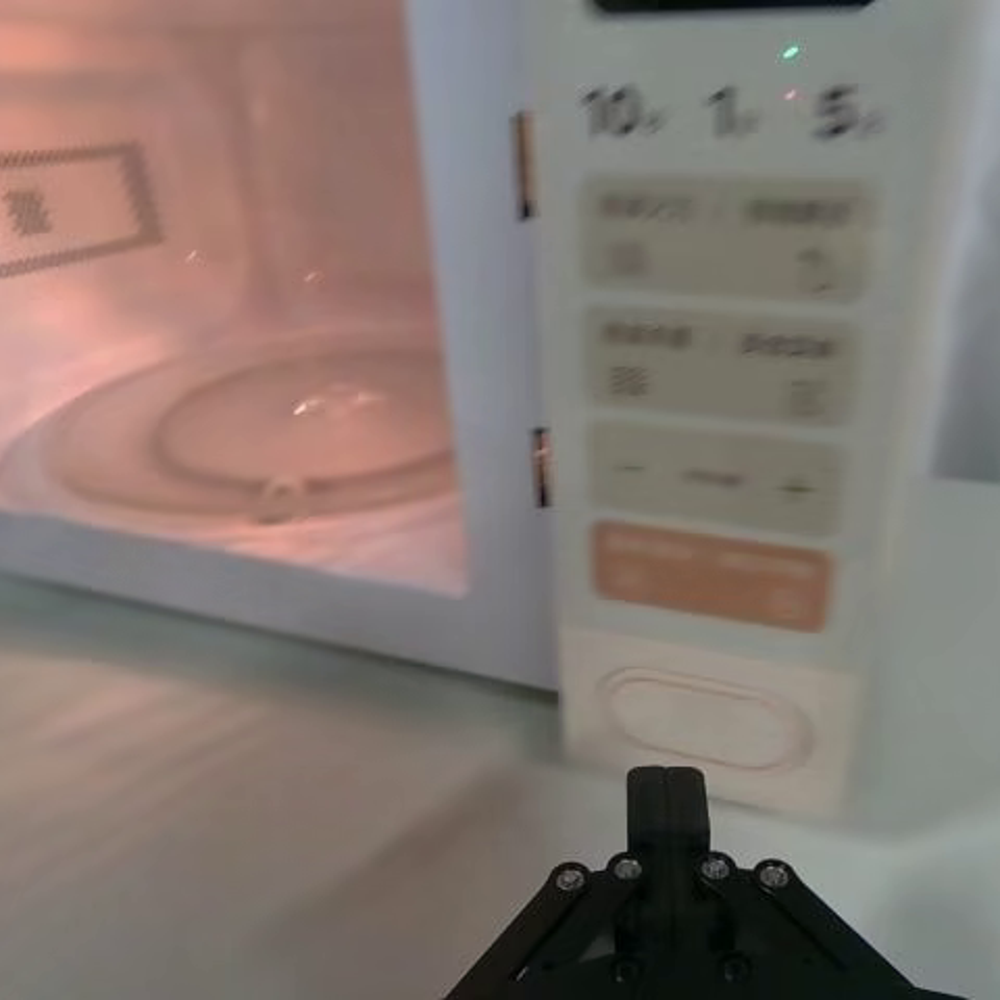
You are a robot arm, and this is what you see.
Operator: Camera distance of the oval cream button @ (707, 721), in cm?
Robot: 21.9 cm.
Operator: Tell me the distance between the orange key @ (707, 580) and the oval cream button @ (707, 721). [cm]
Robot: 4.5 cm.
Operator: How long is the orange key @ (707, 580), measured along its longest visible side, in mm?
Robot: 57 mm.
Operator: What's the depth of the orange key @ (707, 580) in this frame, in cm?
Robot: 19.8 cm.
